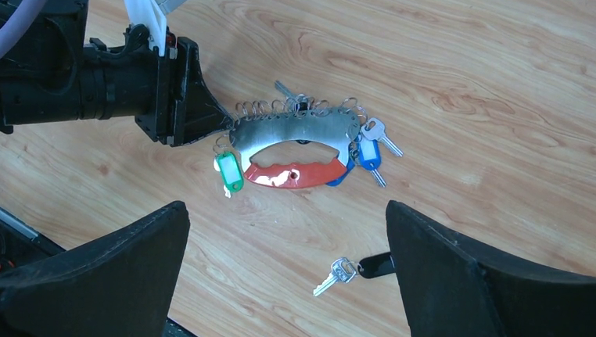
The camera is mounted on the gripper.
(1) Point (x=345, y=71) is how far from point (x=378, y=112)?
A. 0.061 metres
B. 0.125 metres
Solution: A
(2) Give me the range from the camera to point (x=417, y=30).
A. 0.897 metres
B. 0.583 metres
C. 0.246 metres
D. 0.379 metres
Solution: D
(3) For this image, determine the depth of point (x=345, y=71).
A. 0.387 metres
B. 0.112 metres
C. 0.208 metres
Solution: A
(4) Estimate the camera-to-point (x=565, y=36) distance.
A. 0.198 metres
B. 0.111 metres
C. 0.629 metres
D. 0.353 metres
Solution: D
